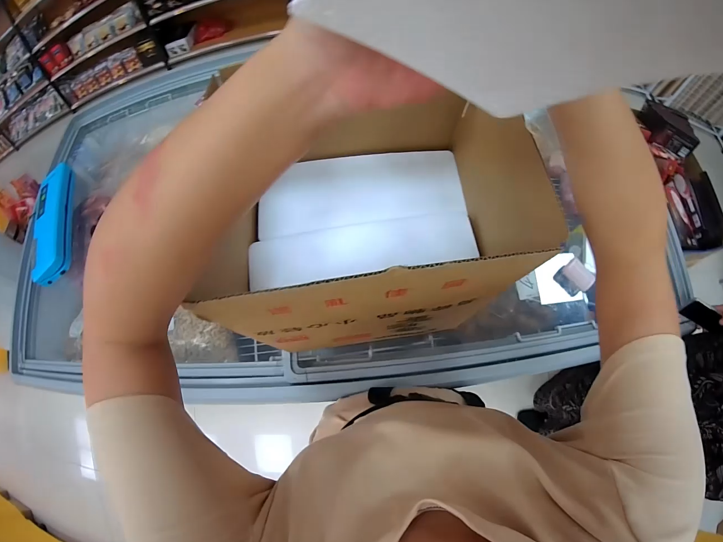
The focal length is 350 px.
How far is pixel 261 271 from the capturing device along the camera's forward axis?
41.3 centimetres

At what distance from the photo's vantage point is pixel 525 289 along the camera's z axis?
73.6cm

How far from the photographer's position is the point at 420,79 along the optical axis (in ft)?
1.396

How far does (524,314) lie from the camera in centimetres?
73.7

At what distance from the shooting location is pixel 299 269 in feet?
1.342

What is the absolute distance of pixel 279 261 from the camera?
16.45 inches

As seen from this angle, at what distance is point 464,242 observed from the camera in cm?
42.3

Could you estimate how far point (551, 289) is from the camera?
0.720 m

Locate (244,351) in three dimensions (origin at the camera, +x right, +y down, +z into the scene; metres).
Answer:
(-0.301, 0.196, 0.821)

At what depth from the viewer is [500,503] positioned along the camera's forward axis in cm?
17.0
